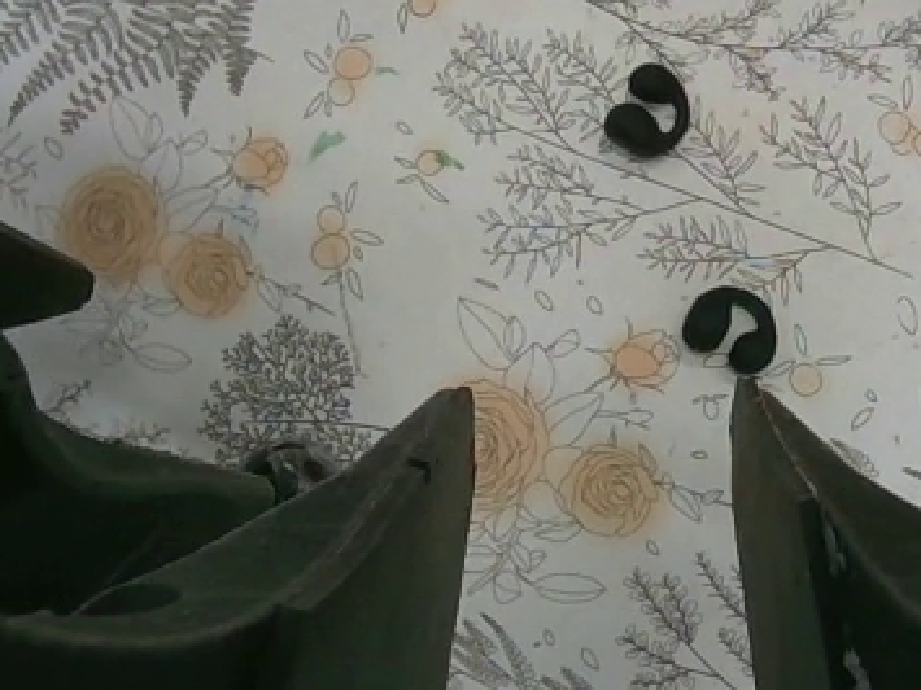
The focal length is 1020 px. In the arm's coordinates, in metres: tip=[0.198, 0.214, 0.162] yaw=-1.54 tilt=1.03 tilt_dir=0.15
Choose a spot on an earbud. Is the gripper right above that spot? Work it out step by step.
Earbud: pixel (629, 128)
Spot straight below the gripper: (708, 422)
Gap right in the picture ~ -0.020 m
Gap up in the picture ~ 0.084 m
Picture right, in the arm's axes = (cos(yaw), sin(yaw)) = (cos(-1.54), sin(-1.54)) = (0.031, -1.000)
Picture up, in the arm's axes = (-sin(yaw), cos(yaw)) = (1.000, 0.031)
Move = gap right * picture right + gap up * picture up = -0.020 * (0.031, -1.000) + 0.084 * (1.000, 0.031) = (0.083, 0.023) m
Target = tip + move = (0.198, 0.214) + (0.083, 0.023) = (0.281, 0.237) m
Distance to move = sqrt(0.083**2 + 0.023**2) = 0.086 m
Lined up (within 0.02 m)? 0.086 >= 0.02, so no
